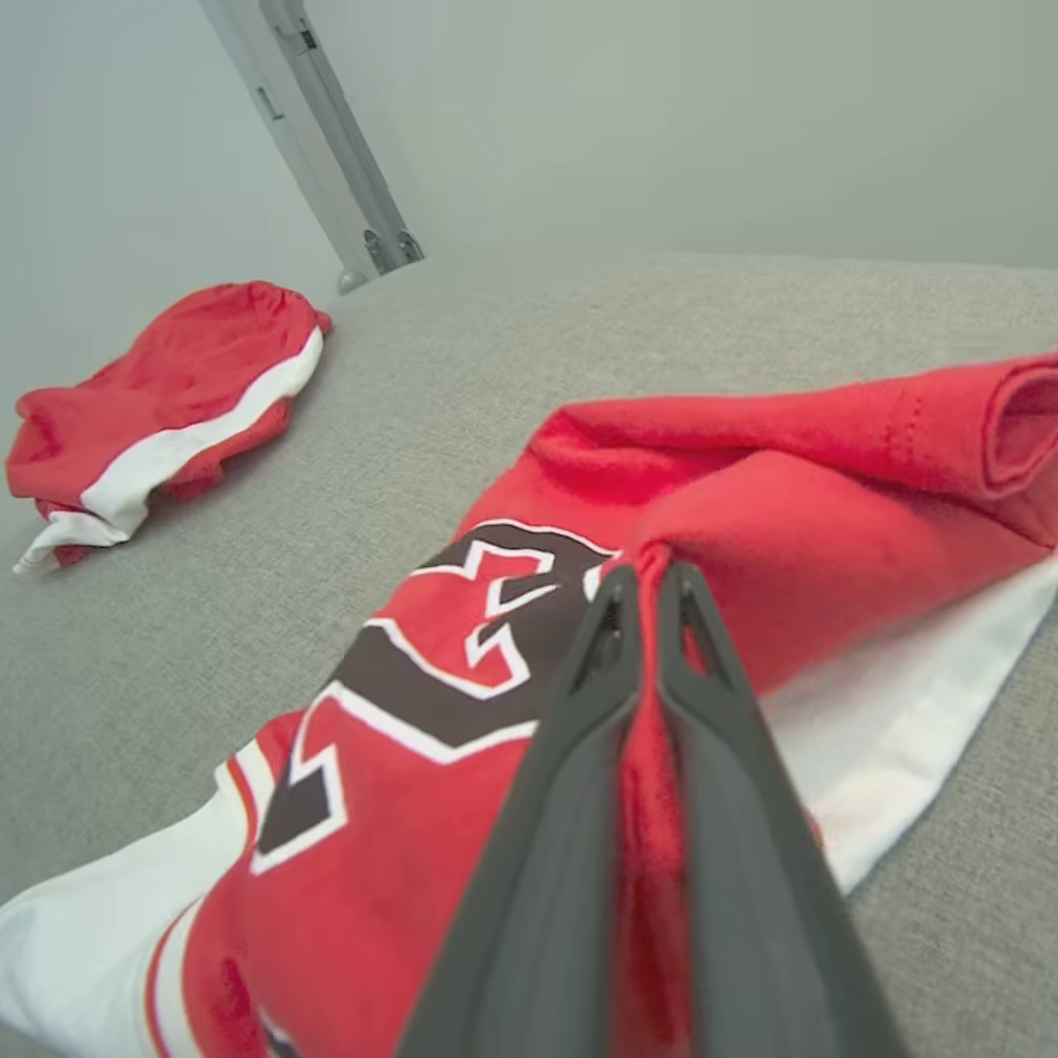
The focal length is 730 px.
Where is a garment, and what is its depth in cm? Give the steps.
Pixel: (127, 435)
Opposite edges: (25, 497), (326, 315)
Size in the image = sqrt((326 - 25)**2 + (497 - 315)**2) = 352 px
Real size ~ 19.0 cm
Distance = focal length * real size / size in the image = 730 * 19.0 / 352 = 39.4 cm
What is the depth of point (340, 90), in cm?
89.2
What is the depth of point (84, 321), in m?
0.70
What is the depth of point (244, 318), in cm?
45.8
